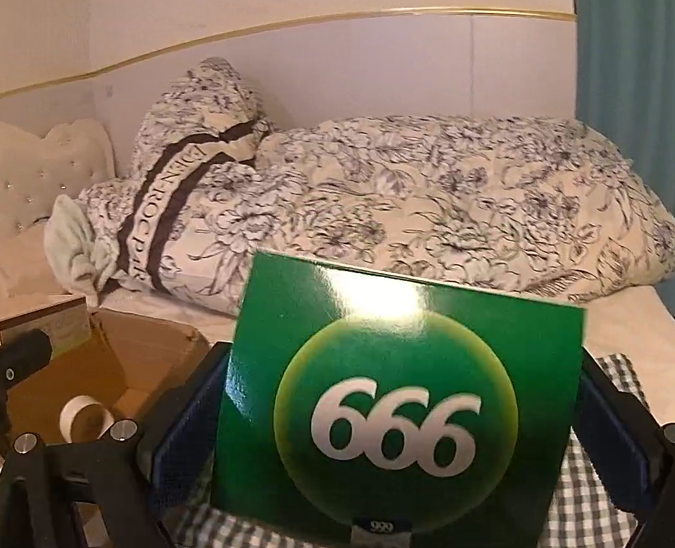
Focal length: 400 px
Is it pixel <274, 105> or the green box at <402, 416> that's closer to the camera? Looks like the green box at <402, 416>.
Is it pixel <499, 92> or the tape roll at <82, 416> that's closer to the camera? Looks like the tape roll at <82, 416>.
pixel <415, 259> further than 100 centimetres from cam nope
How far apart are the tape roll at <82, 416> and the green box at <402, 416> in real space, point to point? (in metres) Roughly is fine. It's about 0.52 metres.
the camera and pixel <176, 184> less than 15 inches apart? nope
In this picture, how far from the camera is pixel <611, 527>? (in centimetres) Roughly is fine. It's 27 centimetres away.
